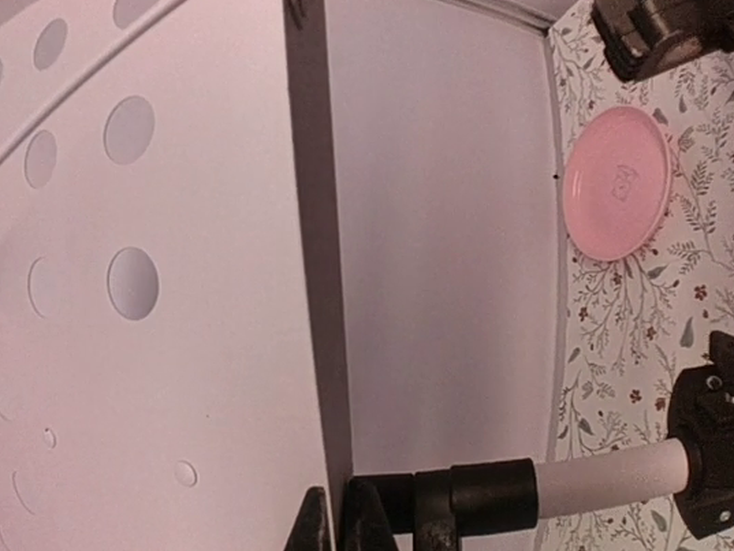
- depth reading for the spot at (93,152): 11 centimeters
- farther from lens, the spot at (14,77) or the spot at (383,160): The spot at (383,160)
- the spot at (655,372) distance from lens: 45 centimeters
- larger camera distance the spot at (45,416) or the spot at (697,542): The spot at (697,542)
